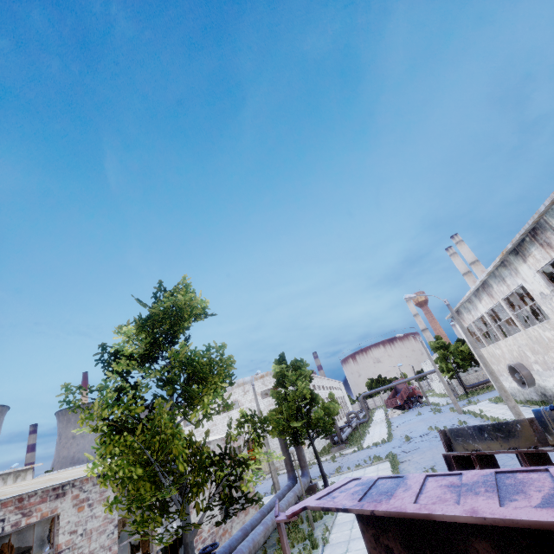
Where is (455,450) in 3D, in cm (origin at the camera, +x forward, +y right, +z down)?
(930, 600, 583)

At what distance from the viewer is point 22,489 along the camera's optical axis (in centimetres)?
864

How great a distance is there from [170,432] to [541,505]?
258 inches

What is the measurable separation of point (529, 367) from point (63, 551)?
1163 inches

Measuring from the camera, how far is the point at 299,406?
60.6 feet

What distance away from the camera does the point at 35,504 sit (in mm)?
7785

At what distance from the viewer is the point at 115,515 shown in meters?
9.61

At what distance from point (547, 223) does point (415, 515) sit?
57.0ft

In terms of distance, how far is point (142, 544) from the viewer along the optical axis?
532 inches

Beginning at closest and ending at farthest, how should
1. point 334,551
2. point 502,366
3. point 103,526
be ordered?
point 103,526
point 334,551
point 502,366

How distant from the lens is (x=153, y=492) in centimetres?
554

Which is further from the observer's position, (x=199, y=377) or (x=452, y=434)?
(x=452, y=434)

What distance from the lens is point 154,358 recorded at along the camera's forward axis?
26.7 feet

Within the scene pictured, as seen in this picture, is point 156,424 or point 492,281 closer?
point 156,424

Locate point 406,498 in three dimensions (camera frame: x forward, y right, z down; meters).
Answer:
(4.07, 1.90, 3.25)

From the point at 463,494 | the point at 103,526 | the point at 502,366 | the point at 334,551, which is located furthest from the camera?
the point at 502,366

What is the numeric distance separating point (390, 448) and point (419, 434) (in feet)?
14.7

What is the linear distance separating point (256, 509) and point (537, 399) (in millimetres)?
23706

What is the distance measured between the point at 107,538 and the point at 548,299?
2426 centimetres

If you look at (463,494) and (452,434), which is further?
(452,434)

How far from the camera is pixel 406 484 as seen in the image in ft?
15.2

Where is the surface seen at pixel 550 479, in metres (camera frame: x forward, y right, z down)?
(3.32, 3.27, 2.42)

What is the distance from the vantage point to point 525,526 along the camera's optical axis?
8.67 ft
